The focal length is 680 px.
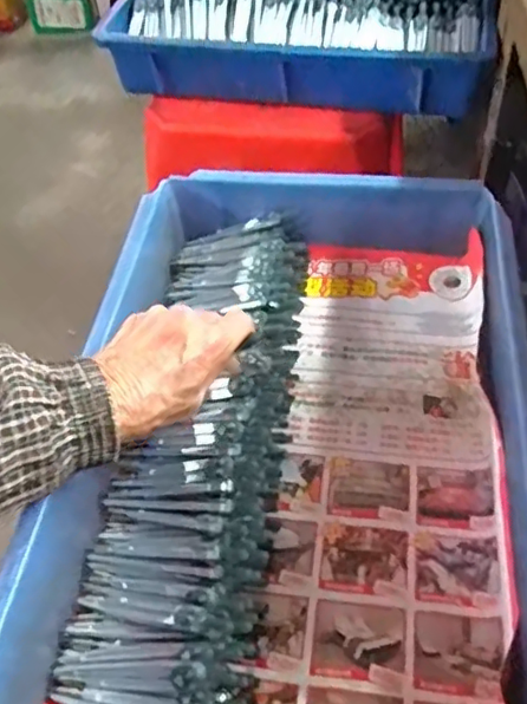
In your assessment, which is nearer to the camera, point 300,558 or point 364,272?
point 300,558

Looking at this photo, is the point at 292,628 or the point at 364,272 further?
the point at 364,272

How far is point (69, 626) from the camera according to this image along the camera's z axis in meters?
0.406

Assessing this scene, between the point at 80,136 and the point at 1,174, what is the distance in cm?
20.9

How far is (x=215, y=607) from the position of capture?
380 mm

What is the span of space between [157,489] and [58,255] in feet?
3.927

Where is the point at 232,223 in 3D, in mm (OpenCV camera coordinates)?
(-27, -113, 594)

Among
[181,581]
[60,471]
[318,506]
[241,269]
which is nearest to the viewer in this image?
[60,471]

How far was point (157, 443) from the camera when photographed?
466 millimetres

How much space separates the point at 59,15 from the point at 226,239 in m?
1.582

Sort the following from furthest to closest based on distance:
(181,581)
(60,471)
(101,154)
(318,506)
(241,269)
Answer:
1. (101,154)
2. (241,269)
3. (318,506)
4. (181,581)
5. (60,471)

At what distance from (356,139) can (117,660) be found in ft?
1.793

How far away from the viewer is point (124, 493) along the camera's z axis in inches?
17.78

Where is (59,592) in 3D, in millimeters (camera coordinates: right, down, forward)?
(-122, 144, 415)

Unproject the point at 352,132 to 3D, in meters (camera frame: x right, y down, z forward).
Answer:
(0.095, -0.233, 0.712)

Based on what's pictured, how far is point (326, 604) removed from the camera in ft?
1.372

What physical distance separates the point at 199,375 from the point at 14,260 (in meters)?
1.212

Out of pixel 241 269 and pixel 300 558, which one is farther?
pixel 241 269

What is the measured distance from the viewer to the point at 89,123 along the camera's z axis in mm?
1621

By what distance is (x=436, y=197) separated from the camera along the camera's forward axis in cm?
55.0

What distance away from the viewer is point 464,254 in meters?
0.574

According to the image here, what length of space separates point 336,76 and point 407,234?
233 mm

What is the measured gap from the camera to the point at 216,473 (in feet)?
1.394
